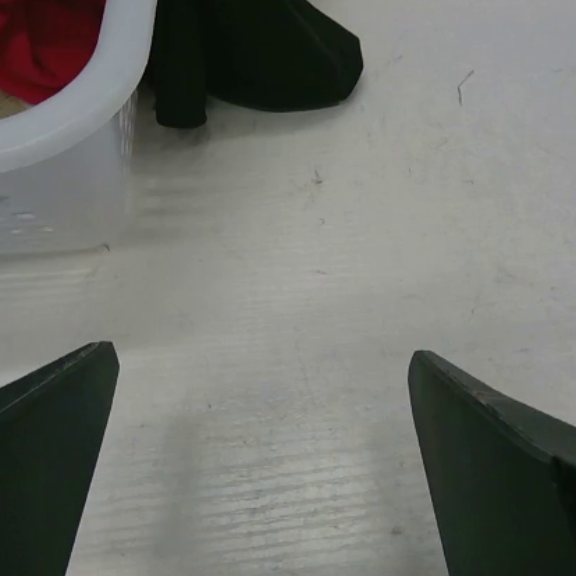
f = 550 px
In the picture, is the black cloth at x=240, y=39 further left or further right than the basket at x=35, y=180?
Right

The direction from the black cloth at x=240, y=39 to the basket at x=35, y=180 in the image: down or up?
Down

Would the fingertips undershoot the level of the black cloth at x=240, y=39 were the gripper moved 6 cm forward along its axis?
Yes

